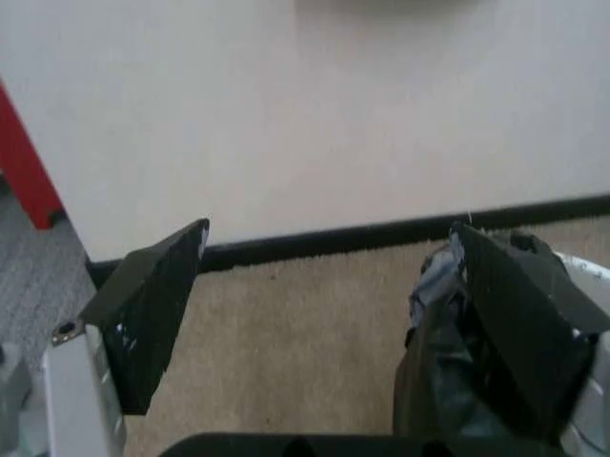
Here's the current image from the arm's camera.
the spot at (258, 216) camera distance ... 0.593 meters.
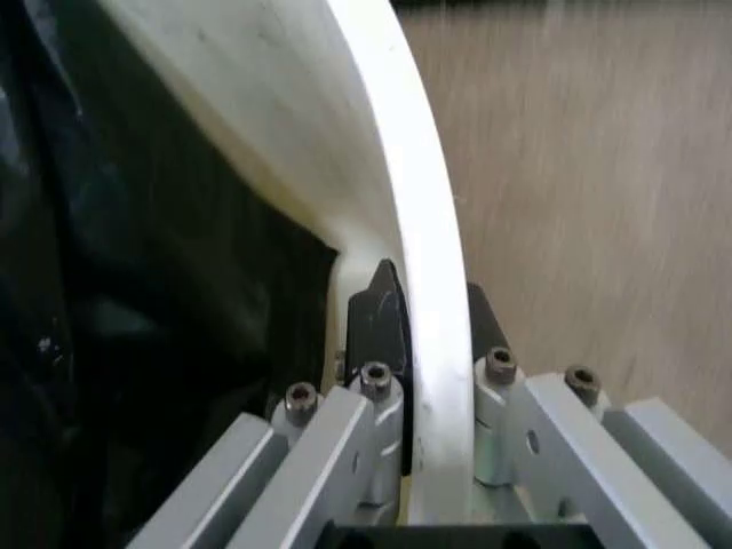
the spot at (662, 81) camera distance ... 0.412 meters.
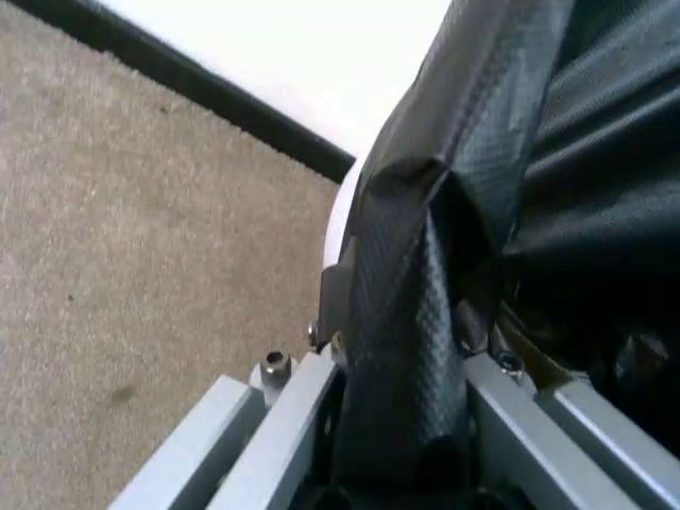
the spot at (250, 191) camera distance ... 0.495 meters.
